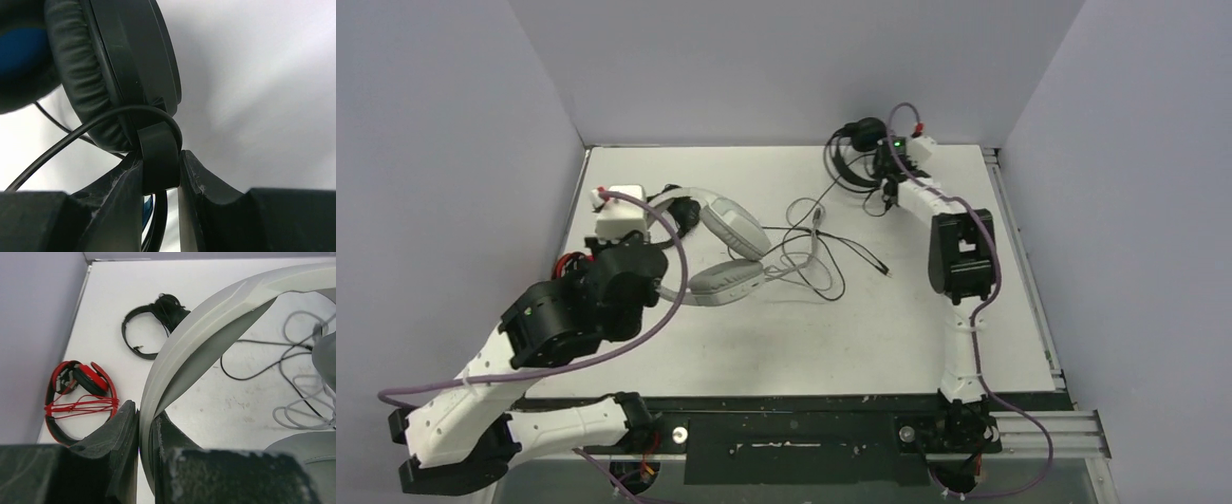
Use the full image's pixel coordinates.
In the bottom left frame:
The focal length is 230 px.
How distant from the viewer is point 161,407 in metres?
0.11

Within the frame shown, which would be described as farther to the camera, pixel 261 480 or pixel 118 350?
pixel 118 350

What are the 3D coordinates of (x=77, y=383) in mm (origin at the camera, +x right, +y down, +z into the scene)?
(-216, 14, 527)

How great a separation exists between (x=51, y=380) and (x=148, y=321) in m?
0.29

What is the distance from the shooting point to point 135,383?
1.787 ft

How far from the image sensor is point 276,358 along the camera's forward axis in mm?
545

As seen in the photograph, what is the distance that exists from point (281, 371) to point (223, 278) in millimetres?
305

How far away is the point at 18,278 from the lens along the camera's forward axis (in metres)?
0.46

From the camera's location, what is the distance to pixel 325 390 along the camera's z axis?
507 mm

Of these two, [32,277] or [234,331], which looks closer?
[234,331]

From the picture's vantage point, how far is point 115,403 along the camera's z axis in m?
0.51

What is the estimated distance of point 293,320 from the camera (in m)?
0.58

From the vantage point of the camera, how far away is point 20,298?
1.527 feet

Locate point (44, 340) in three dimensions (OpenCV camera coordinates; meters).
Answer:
(-0.313, -0.094, 0.554)

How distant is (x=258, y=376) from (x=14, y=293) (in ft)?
1.82

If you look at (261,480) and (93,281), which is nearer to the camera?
(261,480)

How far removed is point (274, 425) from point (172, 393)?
443 mm
